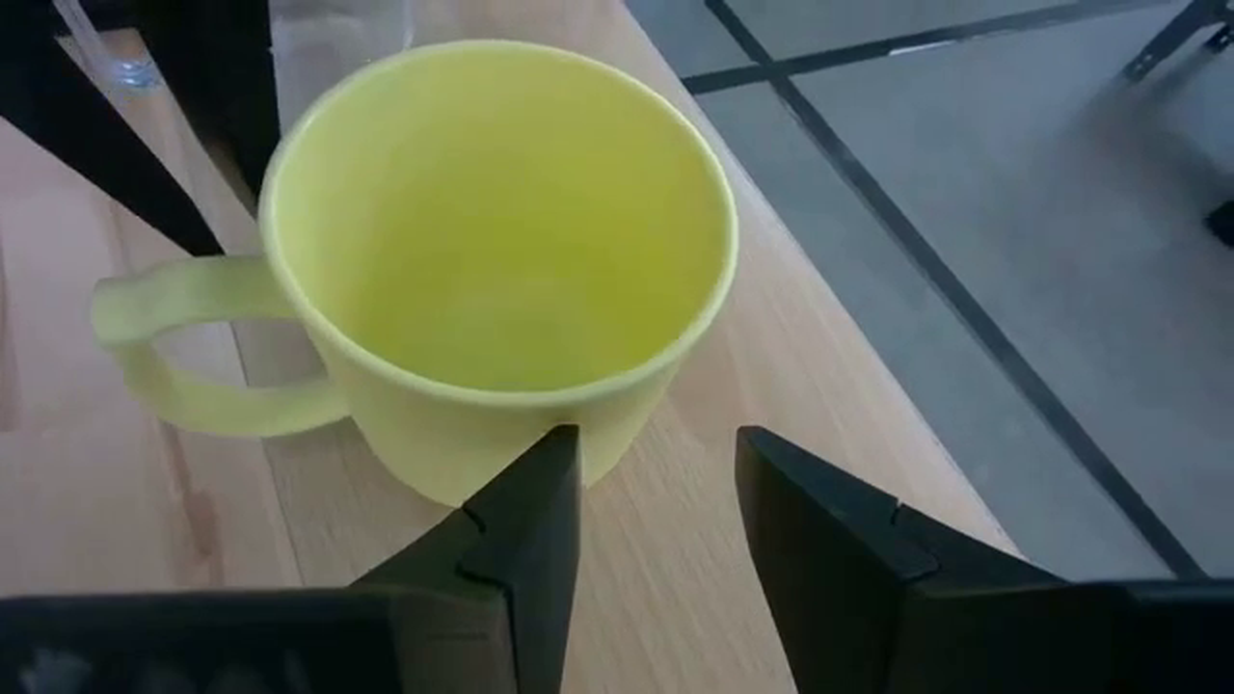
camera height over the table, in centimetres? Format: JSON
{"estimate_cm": 18.1}
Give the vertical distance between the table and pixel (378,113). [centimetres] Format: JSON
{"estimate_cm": 8.4}
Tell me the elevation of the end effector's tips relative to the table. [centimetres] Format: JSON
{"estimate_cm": 8.0}
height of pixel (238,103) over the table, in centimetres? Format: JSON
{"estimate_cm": 10.0}
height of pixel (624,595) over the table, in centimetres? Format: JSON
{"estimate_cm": 0.0}
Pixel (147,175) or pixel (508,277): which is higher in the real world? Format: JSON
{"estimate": "pixel (147,175)"}
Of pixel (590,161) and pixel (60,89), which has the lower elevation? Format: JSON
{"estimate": "pixel (590,161)"}
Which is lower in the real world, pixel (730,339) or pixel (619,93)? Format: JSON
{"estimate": "pixel (730,339)"}
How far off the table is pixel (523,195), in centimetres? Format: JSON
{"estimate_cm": 5.8}
